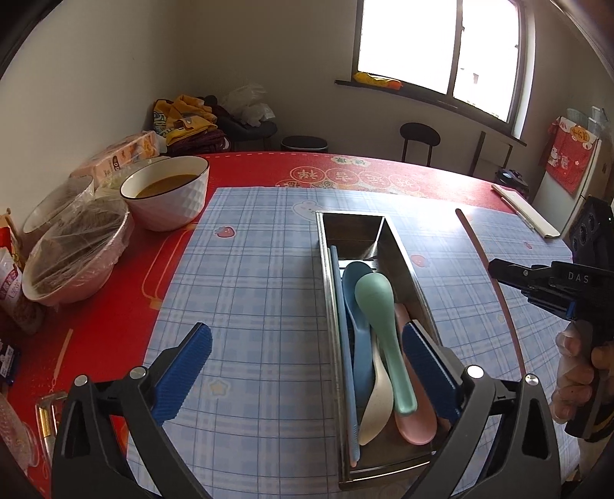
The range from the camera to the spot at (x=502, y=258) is 31.2 cm.
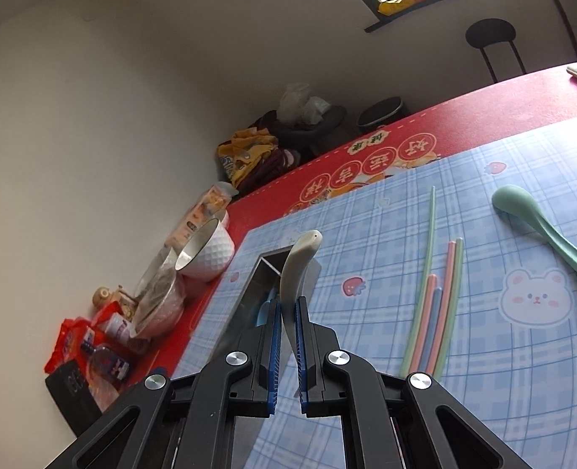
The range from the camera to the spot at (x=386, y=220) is 30.6 cm.
